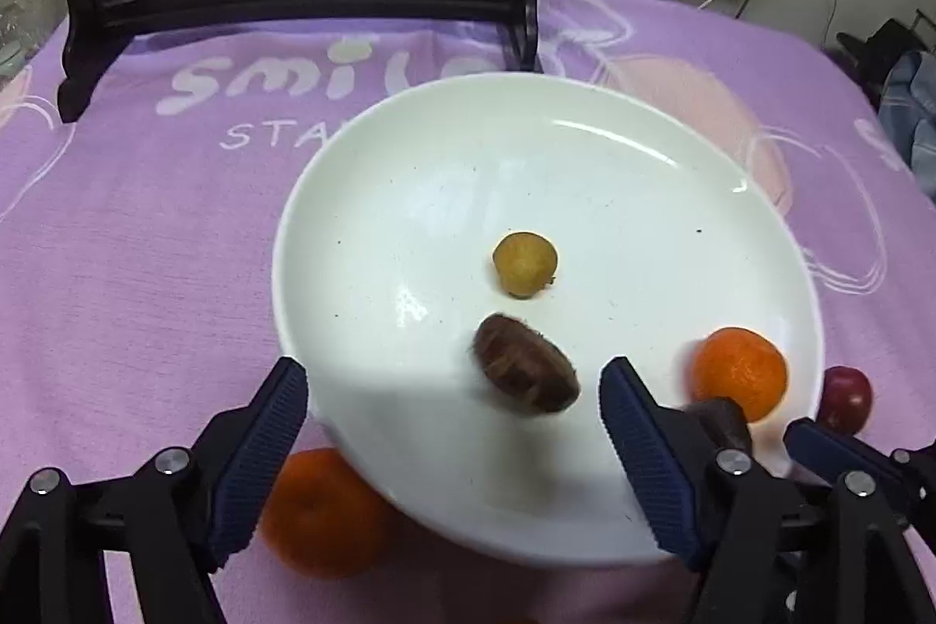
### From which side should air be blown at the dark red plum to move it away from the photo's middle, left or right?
left

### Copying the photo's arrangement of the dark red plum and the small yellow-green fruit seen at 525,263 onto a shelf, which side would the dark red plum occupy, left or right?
right

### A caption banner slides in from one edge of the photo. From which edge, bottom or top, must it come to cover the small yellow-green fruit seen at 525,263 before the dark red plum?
top

